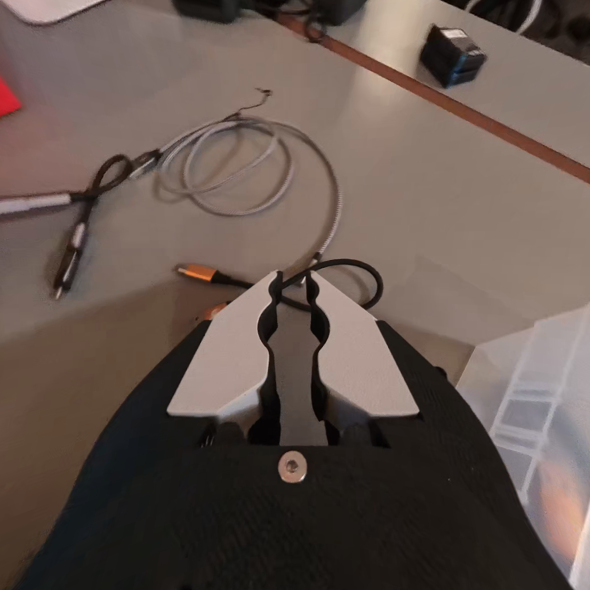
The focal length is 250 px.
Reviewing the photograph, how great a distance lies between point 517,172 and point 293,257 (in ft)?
0.76

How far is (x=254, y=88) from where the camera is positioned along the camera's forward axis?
257mm

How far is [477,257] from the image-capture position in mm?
204

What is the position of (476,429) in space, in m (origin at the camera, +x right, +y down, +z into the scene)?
(0.044, 0.033, 0.060)

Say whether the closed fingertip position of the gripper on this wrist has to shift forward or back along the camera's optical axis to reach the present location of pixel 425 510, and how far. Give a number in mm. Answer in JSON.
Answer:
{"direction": "back", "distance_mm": 109}

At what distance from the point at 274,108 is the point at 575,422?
30.6 centimetres

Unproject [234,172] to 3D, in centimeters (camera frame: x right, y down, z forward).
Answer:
(-5.5, -11.0, 22.3)

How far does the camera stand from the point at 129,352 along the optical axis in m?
0.17

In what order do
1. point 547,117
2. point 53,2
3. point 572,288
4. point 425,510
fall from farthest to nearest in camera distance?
point 53,2, point 547,117, point 572,288, point 425,510

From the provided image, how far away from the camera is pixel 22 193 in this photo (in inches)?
8.17

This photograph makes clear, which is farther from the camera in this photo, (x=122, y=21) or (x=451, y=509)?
(x=122, y=21)

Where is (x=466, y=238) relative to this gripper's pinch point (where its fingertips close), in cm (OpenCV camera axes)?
(14.5, -3.4, 5.6)

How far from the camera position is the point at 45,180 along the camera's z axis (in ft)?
0.70

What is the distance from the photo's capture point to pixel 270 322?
0.342ft

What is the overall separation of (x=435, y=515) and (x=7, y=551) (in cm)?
22.6

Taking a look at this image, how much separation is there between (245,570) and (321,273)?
0.17 metres

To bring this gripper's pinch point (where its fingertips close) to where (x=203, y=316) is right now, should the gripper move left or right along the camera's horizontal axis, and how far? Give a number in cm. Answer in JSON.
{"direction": "left", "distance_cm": 6.7}

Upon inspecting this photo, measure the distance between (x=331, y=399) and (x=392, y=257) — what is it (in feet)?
0.53

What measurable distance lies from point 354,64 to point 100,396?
1.285 feet

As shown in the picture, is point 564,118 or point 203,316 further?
point 564,118

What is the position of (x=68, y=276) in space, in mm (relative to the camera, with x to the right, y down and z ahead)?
(-165, -14, 180)

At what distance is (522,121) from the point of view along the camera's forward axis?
255mm

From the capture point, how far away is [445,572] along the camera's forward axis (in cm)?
3.8

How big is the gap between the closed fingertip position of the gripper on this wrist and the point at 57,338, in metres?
0.17

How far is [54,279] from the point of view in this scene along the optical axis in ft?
0.61

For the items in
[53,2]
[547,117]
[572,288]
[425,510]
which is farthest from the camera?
[53,2]

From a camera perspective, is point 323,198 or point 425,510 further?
point 323,198
